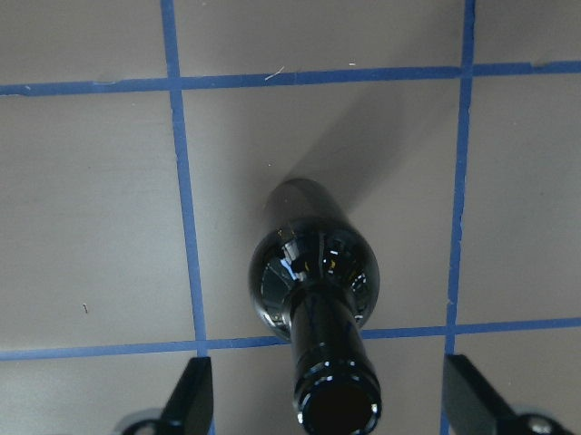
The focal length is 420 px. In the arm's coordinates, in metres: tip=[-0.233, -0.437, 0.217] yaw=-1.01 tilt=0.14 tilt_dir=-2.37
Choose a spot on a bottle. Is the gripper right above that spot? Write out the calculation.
Bottle: pixel (313, 267)
Spot straight below the gripper: (325, 369)
Error right in the image ≈ -0.001 m
Error up in the image ≈ 0.023 m
Image right, in the arm's axes = (cos(yaw), sin(yaw)) = (cos(-1.01), sin(-1.01)) = (0.532, -0.847)
Image up, in the arm's axes = (-sin(yaw), cos(yaw)) = (0.847, 0.532)
Move = error right * image right + error up * image up = -0.001 * (0.532, -0.847) + 0.023 * (0.847, 0.532) = (0.019, 0.013) m
New position = tip + move = (-0.233, -0.437) + (0.019, 0.013) = (-0.214, -0.424) m
Length of the move = sqrt(0.019^2 + 0.013^2) = 0.023 m
Lined up (within 0.02 m)? 0.023 >= 0.02, so no
